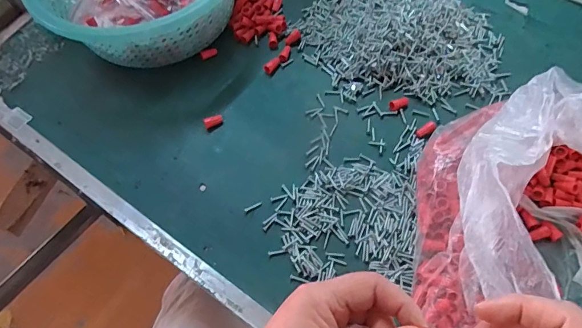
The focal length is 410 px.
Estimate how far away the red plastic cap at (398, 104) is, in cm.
50.1
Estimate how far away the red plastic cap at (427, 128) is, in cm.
48.4
